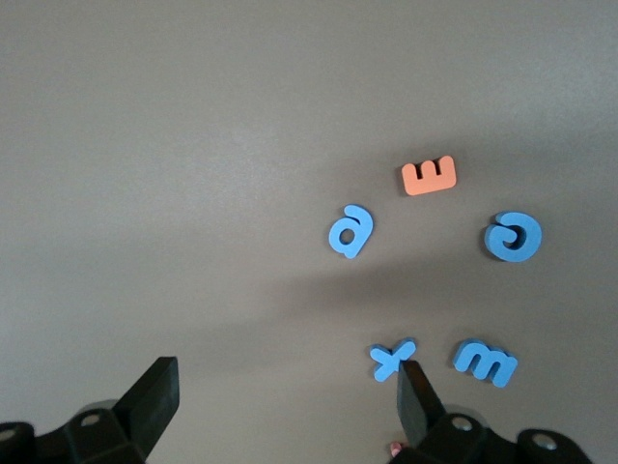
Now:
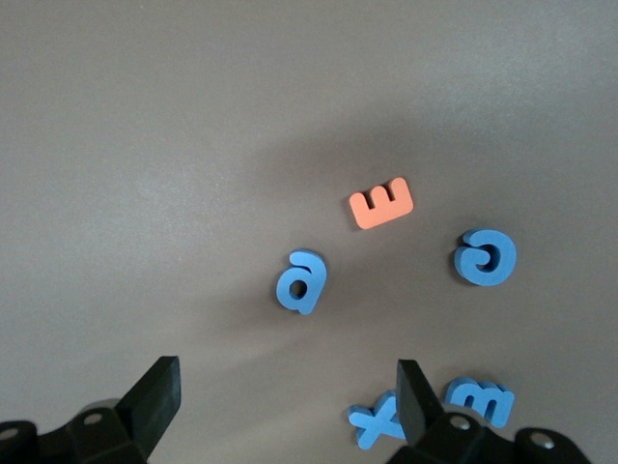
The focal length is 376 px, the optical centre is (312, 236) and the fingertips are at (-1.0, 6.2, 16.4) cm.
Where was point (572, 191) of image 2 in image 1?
[605, 191]
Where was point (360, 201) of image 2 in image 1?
[411, 171]
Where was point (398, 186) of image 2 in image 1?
[445, 163]
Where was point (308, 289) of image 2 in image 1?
[355, 237]
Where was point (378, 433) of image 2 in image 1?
[392, 370]
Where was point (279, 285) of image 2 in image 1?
[332, 231]
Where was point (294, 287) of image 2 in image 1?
[344, 234]
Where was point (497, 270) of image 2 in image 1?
[521, 249]
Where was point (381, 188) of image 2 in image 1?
[431, 163]
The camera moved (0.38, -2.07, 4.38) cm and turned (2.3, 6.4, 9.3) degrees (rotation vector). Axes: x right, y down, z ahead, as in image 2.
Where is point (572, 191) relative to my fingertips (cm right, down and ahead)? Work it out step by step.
In image 1: (605, 191)
Lens distortion: small
Corrected for the turn = (605, 191) rotated by (-2.3, -6.4, -9.3) degrees = (533, 169)
Disparity in x = 533 - 572 = -39 px
Pixels from centre = 533 - 312 = 221 px
Depth = (focal length × move right - pixels from centre × move ahead) / disparity = (376 × 0.38 - 221 × 4.38) / (-39) = (142.88 - 967.98) / (-39) = -825.1 / (-39) = 21.2 cm
Right of the camera ≈ 14.9 cm
Down from the camera ≈ -2.5 cm
From the fingertips = (right, down, depth) - fingertips = (14.9, -2.5, 21.2) - (-1.0, 6.2, 16.4) = (15.9, -8.7, 4.8) cm
Between the fingers? no
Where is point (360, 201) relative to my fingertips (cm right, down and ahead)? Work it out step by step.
In image 1: (411, 171)
Lens distortion: small
Corrected for the turn = (411, 171) rotated by (-2.3, -6.4, -9.3) degrees = (357, 176)
Disparity in y = 176 - 201 = -25 px
Pixels from centre = 176 - 236 = -60 px
Depth = (focal length × move down - pixels from centre × move ahead) / disparity = (376 × (-2.07) - (-60) × 4.38) / (-25) = (-778.32 - (-262.8)) / (-25) = -515.52 / (-25) = 20.6 cm
Right of the camera = (x - centre x) × depth / focal length = (360 - 312) × 20.6 / 376 = 2.6 cm
Down from the camera = (y - centre y) × depth / focal length = (201 - 236) × 20.6 / 376 = -1.9 cm
From the fingertips = (right, down, depth) - fingertips = (2.6, -1.9, 20.6) - (-1.0, 6.2, 16.4) = (3.6, -8.1, 4.2) cm
Between the fingers? no
